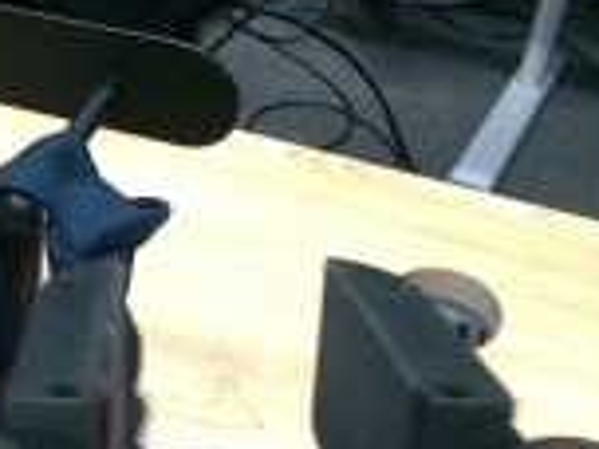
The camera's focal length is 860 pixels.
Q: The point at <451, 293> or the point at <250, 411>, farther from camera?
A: The point at <451, 293>.
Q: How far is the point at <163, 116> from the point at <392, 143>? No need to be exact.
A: 1.42 m.
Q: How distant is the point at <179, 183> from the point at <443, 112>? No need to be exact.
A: 1.27 m.
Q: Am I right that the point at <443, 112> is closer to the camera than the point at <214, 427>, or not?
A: No.
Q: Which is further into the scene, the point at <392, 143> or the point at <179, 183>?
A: The point at <392, 143>.
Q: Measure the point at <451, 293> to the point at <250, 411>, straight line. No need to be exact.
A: 0.11 m.
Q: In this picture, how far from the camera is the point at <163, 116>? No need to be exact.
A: 0.17 m.
